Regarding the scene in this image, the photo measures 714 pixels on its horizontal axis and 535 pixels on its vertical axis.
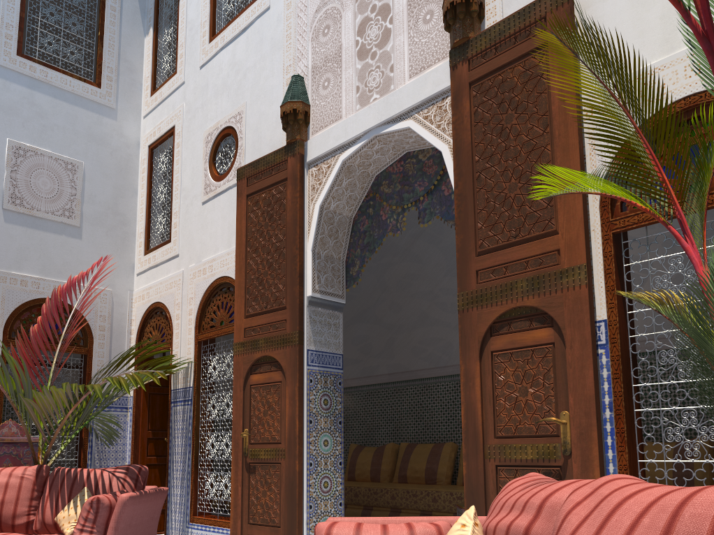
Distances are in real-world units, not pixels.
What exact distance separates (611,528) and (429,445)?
15.4 ft

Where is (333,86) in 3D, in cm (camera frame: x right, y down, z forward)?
(-13, -101, 366)

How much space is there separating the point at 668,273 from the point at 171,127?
13.6 ft

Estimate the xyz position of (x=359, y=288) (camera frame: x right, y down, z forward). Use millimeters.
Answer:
(26, 231, 6582)

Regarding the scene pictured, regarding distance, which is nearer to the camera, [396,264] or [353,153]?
[353,153]

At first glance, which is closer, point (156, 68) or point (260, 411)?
point (260, 411)

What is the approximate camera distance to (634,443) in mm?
2090

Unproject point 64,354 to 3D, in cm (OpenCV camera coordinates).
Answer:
(-352, 104, 729)

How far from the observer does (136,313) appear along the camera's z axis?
5.07m

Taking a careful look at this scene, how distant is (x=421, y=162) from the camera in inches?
135

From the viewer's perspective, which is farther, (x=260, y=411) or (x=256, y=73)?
(x=256, y=73)

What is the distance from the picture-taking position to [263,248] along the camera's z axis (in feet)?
12.2

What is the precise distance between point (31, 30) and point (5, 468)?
18.2ft

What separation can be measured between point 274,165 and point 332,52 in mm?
712

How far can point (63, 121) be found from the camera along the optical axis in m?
5.14

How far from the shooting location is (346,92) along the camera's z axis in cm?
356

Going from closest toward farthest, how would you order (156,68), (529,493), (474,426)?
(529,493) < (474,426) < (156,68)

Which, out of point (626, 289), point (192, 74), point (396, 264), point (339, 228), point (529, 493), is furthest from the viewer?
point (396, 264)

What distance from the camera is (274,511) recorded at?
3.21m

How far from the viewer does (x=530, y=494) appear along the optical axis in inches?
48.1

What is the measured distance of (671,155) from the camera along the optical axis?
1.53m

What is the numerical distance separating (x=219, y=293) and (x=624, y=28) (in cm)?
283

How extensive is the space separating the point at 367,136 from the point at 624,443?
2.03 m
